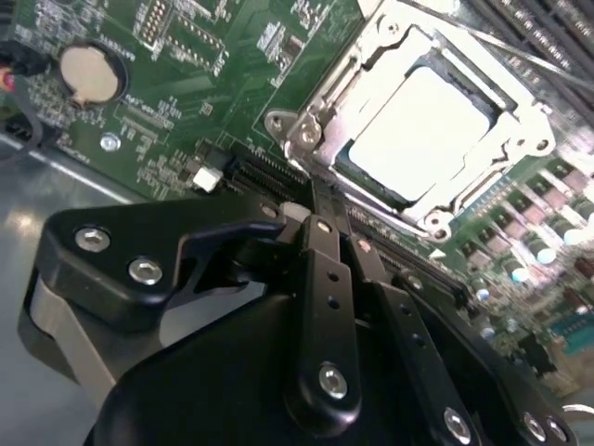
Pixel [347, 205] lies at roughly 6.6 inches from the camera.
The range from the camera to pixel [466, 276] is 7.5 inches.
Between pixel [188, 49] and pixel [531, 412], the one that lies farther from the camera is pixel [188, 49].
